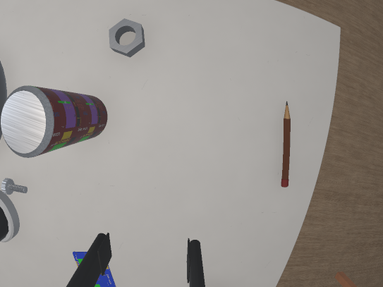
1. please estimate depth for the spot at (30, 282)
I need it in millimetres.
297
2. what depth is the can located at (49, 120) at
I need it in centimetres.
13.7
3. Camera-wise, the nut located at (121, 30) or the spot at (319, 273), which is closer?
nut located at (121, 30)
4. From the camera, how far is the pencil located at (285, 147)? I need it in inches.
10.8
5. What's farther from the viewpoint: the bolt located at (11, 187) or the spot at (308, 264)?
spot at (308, 264)
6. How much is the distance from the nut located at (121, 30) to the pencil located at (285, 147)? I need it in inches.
9.7
